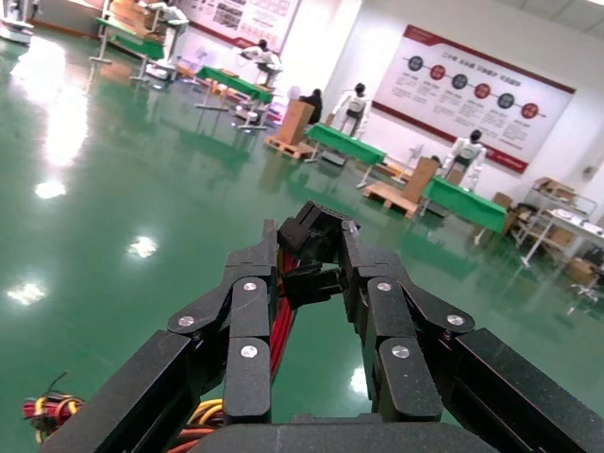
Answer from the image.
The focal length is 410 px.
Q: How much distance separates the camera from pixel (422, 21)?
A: 8.09 m
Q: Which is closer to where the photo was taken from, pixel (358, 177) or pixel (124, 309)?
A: pixel (124, 309)
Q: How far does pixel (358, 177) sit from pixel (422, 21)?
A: 3.45 m
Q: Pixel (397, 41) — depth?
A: 8.27 m
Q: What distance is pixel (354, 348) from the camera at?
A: 2.56 m
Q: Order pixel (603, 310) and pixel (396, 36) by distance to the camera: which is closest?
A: pixel (603, 310)
